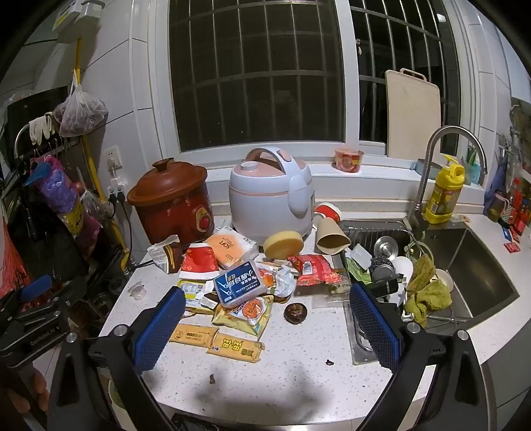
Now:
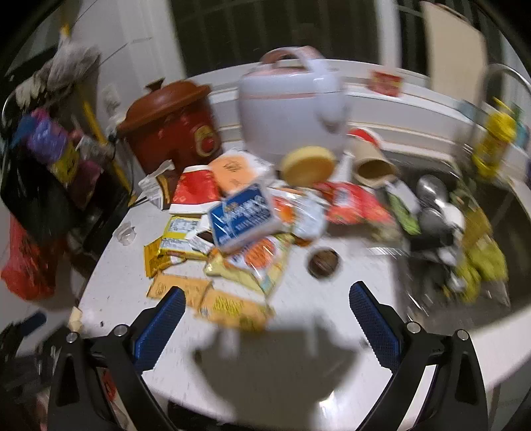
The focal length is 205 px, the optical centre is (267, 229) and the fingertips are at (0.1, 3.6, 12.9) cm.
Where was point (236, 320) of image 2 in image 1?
[239, 353]
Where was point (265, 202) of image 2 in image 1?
[255, 274]
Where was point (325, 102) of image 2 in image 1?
[295, 197]
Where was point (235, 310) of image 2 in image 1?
[238, 347]
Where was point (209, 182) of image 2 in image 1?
[210, 256]
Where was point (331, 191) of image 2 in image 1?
[299, 263]
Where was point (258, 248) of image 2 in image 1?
[250, 305]
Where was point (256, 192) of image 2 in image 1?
[248, 268]
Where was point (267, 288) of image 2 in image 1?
[259, 331]
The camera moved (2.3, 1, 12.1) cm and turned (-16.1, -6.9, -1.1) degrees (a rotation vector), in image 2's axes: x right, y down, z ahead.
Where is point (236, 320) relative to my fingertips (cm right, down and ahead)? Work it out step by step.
In image 1: (239, 353)
Lens distortion: too large to triangulate
Depth ≈ 21.0 cm
Right of the camera ≈ -3.4 cm
Down from the camera ≈ 10.1 cm
Offset = (right, down, depth) - fingertips = (-3.4, 10.1, 21.0) - (0.1, 3.6, 12.9) = (-3.5, 6.5, 8.1) cm
Is that point where the fingertips would close? no
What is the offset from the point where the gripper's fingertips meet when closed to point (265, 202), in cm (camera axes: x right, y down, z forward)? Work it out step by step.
In image 1: (255, 274)
Lens distortion: too large to triangulate
Depth ≈ 23.3 cm
Right of the camera = (x - centre x) · depth / focal length = (265 - 267) · 23.3 / 205 = -0.2 cm
Down from the camera = (y - centre y) · depth / focal length = (202 - 229) · 23.3 / 205 = -3.1 cm
Offset = (right, down, depth) - fingertips = (-0.2, -3.1, 23.3) - (0.1, 3.6, 12.9) = (-0.3, -6.7, 10.4) cm
Is that point where the fingertips would close? no
